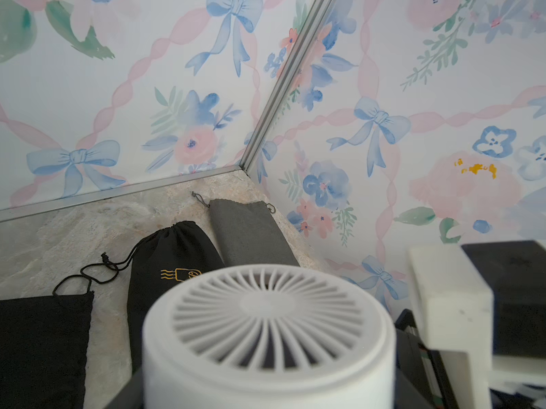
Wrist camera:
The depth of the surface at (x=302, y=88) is 68 centimeters.
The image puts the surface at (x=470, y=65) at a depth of 47 centimeters.
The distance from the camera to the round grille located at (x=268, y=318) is 7 centimeters.
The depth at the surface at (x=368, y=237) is 68 centimeters.
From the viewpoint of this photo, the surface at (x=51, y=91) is 33 centimeters away.
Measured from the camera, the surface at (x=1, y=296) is 30 centimeters away.
